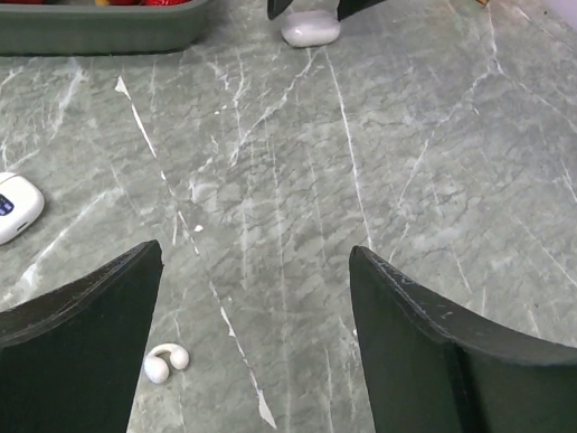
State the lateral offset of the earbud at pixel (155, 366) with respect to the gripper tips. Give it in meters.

0.068 meters to the left, roughly.

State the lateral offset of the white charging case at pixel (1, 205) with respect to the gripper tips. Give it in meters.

0.182 meters to the left, roughly.

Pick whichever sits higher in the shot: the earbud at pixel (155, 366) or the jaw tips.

The jaw tips are higher in the shot.

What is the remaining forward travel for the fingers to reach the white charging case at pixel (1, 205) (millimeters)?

Around 105 millimeters to go.

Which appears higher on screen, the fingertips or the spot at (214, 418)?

The fingertips are higher in the picture.

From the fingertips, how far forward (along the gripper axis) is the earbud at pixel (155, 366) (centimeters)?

1.2 centimeters.

